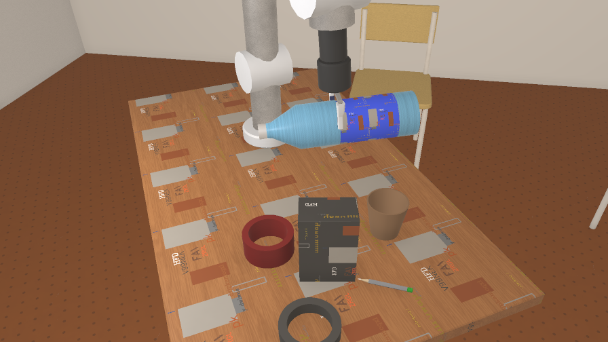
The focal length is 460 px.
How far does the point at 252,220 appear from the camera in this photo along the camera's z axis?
36.25 inches

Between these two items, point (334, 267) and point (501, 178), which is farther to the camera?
point (501, 178)

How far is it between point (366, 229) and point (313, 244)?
0.20 m

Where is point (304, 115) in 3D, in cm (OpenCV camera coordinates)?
(0.1, -10.6, 86.9)

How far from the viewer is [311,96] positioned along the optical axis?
1.46 meters

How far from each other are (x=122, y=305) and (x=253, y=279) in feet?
4.39

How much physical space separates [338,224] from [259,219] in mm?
215

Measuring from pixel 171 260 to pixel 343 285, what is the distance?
34.1 cm

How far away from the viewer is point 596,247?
219.4cm

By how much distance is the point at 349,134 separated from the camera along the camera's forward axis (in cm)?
88.0

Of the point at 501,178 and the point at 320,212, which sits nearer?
the point at 320,212

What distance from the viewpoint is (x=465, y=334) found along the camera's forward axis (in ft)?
5.97

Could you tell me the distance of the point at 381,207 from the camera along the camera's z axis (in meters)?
0.97

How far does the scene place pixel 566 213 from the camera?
2.39 m

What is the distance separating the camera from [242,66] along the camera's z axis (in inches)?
44.17

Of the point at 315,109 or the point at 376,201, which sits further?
the point at 376,201

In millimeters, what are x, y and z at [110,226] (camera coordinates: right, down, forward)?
(-990, 287, 2351)
